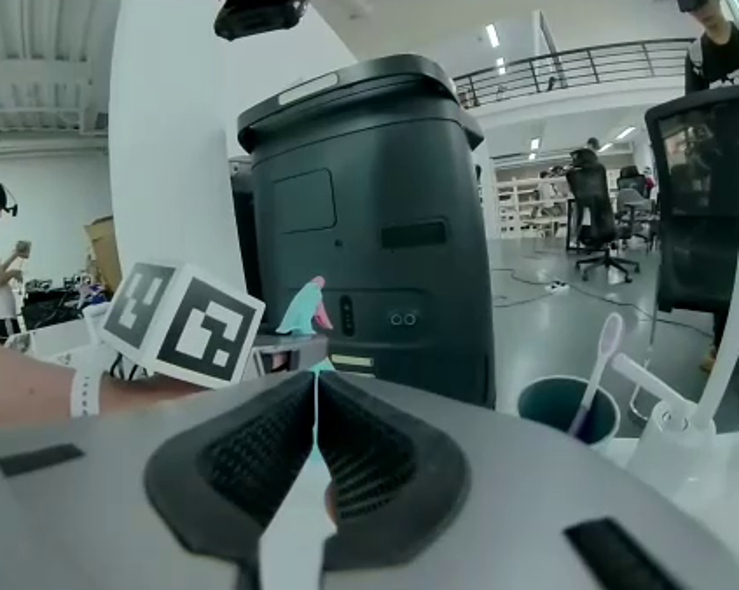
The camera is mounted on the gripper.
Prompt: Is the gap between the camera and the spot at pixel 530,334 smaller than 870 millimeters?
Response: Nope

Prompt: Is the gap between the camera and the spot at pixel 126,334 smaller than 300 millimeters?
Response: Yep

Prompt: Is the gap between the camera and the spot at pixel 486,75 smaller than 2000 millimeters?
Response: Nope

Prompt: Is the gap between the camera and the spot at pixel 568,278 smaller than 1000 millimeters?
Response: Nope

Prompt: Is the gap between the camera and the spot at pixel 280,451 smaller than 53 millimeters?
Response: Nope

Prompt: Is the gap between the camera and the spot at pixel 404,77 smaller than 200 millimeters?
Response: Nope

